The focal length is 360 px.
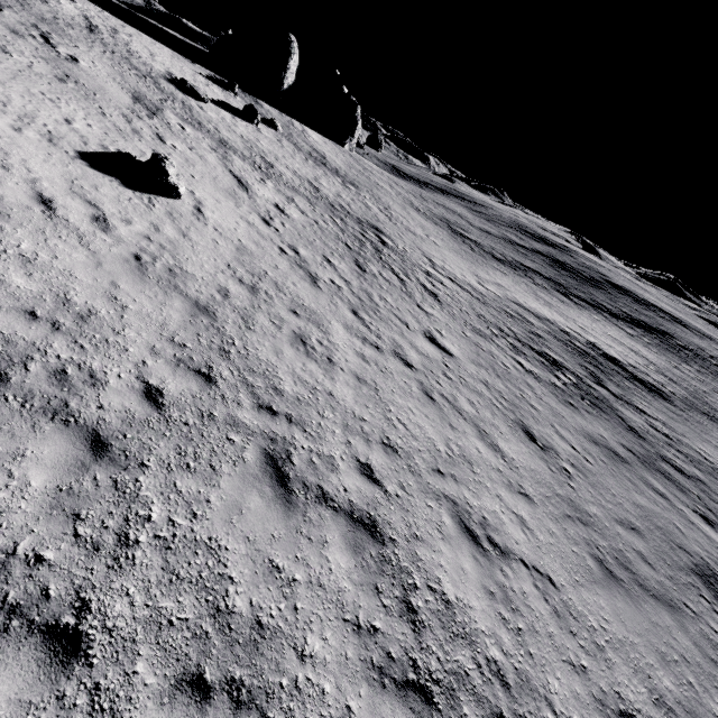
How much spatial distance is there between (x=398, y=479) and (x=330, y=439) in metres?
1.66

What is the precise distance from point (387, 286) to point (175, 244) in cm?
936

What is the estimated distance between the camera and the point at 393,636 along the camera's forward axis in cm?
507

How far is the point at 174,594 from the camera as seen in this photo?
13.6ft

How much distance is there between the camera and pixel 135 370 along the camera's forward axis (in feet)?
20.0

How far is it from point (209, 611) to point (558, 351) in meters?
22.7

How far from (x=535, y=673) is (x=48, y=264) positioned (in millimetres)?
11008

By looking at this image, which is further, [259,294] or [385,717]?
[259,294]

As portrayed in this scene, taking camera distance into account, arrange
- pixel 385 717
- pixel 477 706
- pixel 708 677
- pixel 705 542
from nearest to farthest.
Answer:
pixel 385 717 → pixel 477 706 → pixel 708 677 → pixel 705 542

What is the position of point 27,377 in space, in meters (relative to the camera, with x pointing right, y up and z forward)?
(-4.66, -0.26, 5.05)

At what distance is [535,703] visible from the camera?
5.30 metres

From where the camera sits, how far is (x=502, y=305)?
81.8 feet

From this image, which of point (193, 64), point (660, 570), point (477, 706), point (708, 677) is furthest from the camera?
point (193, 64)

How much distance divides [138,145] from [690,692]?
21.2 m

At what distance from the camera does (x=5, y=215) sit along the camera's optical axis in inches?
277

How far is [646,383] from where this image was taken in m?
24.4

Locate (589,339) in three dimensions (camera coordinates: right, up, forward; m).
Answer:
(17.94, 1.53, 27.94)

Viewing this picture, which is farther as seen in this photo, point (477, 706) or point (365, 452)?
point (365, 452)

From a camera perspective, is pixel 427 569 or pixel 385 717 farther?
pixel 427 569

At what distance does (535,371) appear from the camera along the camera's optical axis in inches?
682

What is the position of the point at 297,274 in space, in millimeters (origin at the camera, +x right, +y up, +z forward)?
(-2141, 2966, 12570)

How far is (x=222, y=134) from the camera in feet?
70.4

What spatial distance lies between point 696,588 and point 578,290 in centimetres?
4137
